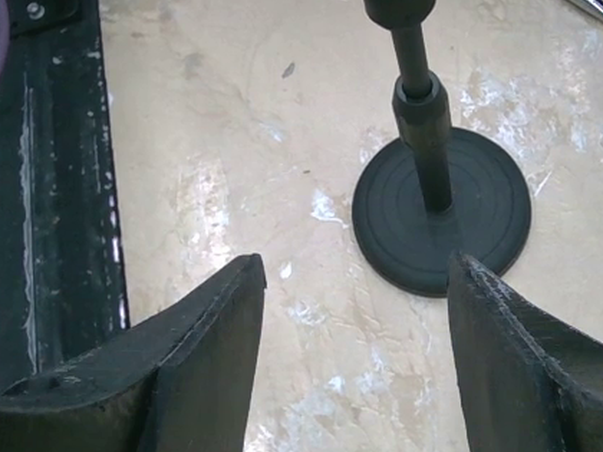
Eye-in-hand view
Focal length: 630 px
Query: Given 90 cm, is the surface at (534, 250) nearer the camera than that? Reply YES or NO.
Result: YES
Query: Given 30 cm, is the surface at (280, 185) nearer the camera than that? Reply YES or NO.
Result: NO
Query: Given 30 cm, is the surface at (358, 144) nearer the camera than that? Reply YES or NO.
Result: NO
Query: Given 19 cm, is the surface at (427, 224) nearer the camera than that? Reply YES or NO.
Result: NO
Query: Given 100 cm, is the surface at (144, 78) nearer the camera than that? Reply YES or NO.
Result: YES
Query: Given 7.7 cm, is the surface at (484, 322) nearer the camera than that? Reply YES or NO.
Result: NO
